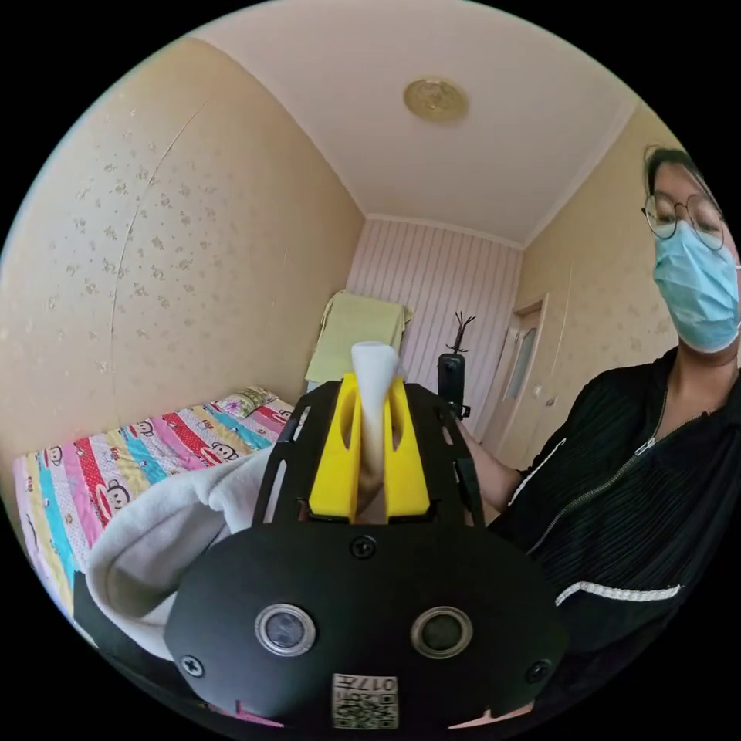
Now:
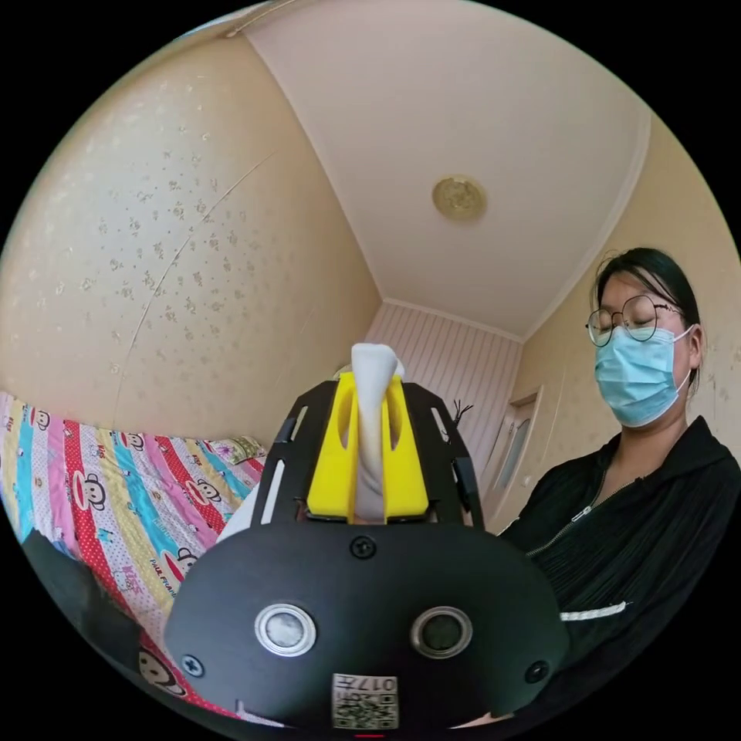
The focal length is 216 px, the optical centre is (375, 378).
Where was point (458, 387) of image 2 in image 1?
[458, 298]
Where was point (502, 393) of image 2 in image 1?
[505, 302]
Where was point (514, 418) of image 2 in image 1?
[519, 328]
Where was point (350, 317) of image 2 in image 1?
[333, 241]
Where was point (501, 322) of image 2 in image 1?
[498, 228]
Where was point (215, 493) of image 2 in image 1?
[231, 451]
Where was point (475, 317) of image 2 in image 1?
[469, 224]
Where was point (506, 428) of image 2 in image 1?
[512, 338]
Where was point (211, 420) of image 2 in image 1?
[210, 380]
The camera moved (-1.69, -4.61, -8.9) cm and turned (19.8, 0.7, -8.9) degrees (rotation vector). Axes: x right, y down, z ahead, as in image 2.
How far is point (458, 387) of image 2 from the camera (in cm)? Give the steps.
Match in image 1: (458, 298)
Lens distortion: small
With the camera's turn undone = (458, 298) rotated by (-19.8, -0.7, 8.9) degrees = (456, 388)
Parallax in x = 456 - 458 = -2 px, too small to triangulate
Estimated depth ≈ 301.4 cm
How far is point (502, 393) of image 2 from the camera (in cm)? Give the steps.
Match in image 1: (505, 302)
Lens distortion: too large to triangulate
Estimated depth ≈ 283.8 cm
